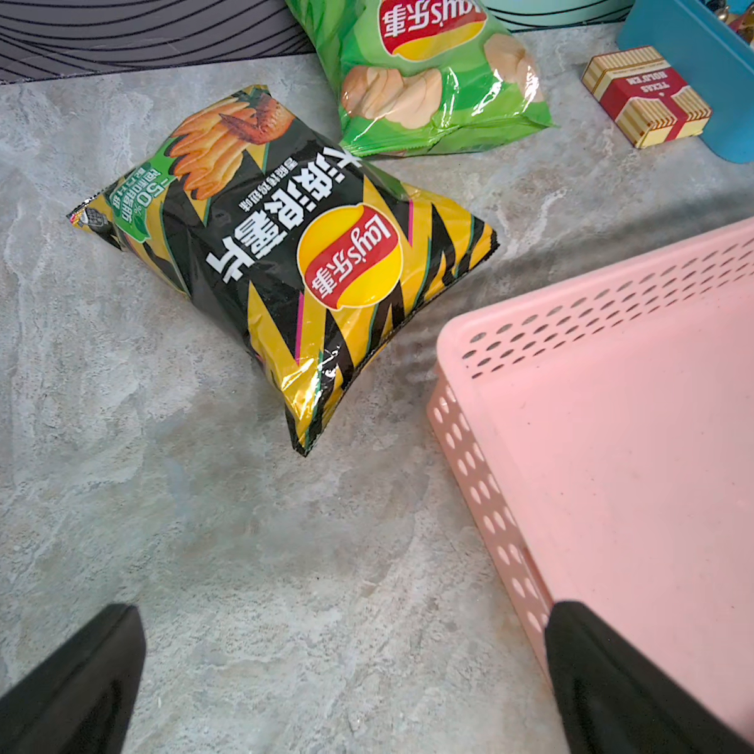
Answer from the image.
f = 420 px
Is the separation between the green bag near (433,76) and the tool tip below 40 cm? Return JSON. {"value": true}
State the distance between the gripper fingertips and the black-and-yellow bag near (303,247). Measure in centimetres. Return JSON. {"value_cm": 17.7}
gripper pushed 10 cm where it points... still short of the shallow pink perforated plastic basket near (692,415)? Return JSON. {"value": true}
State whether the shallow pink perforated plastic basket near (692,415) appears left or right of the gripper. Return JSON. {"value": "right"}
